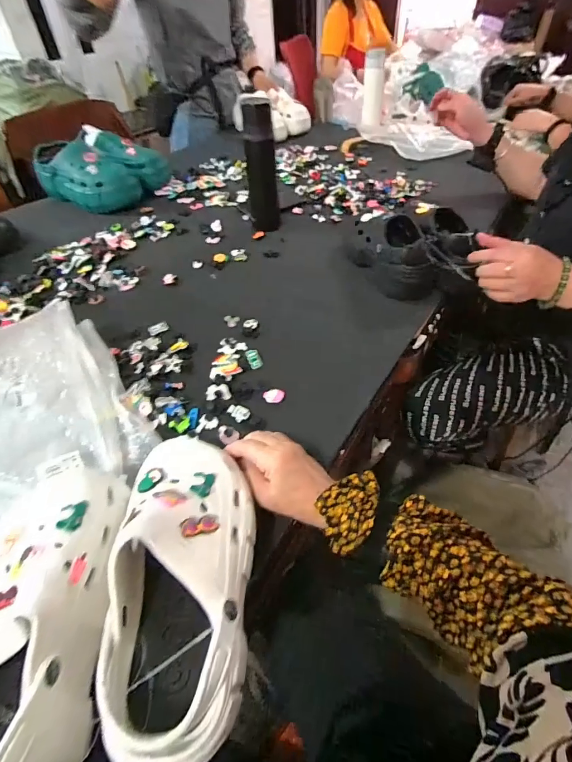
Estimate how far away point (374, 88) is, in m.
1.241
